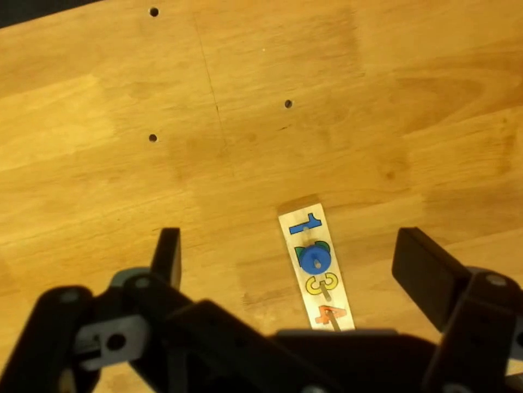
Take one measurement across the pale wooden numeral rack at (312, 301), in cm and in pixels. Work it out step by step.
Real span ≈ 5.5 cm
Edges: (296, 277), (338, 264)
Apparent span = √((338 − 296)² + (277 − 264)²) = 44 px
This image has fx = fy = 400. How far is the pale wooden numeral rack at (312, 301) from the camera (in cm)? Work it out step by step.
Depth = focal length × real span ÷ apparent span = 400 × 5.5 ÷ 44 = 50.0 cm
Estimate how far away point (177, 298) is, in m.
0.11
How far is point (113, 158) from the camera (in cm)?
47.2
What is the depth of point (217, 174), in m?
0.48
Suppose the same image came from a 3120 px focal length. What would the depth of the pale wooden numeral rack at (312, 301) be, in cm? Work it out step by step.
Depth = focal length × real span ÷ apparent span = 3120 × 5.5 ÷ 44 = 390.0 cm
